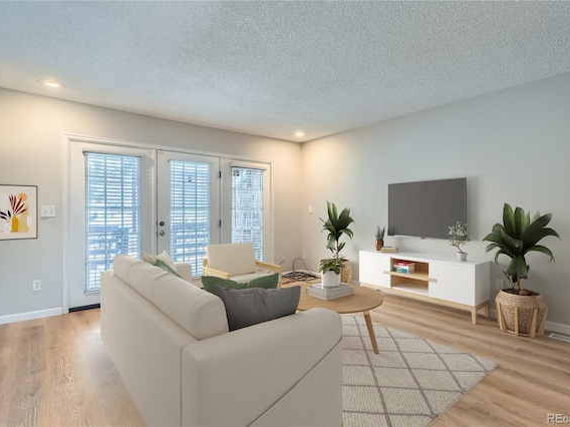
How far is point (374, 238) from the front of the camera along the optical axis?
4929 millimetres

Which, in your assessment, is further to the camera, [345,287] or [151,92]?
[151,92]

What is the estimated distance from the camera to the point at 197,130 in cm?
499

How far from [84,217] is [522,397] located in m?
4.56

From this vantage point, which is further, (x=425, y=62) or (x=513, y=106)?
(x=513, y=106)

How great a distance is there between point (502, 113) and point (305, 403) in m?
3.69

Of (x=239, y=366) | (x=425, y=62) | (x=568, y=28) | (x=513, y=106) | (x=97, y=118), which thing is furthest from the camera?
(x=97, y=118)

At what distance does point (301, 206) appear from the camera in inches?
245

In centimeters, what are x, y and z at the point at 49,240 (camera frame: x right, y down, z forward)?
(-272, 31, 383)

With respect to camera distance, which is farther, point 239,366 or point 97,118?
point 97,118

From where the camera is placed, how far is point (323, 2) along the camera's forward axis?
210 cm

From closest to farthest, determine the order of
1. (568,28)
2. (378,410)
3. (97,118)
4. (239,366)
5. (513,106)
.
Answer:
(239,366) → (378,410) → (568,28) → (513,106) → (97,118)

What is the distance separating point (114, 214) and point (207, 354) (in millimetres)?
3604

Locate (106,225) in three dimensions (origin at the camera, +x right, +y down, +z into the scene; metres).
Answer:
(-2.25, 0.15, 4.18)

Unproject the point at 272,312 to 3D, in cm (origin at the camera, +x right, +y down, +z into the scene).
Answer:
(-6, 48, 160)

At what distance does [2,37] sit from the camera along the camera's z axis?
8.36 feet

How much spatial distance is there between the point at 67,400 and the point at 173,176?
3.14 meters

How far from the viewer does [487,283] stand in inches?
141

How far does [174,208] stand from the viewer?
15.4 feet

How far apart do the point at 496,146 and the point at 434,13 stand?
6.82 feet

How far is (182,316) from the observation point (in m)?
1.46

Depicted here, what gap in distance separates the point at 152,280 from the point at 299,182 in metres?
4.55

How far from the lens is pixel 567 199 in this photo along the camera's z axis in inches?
123
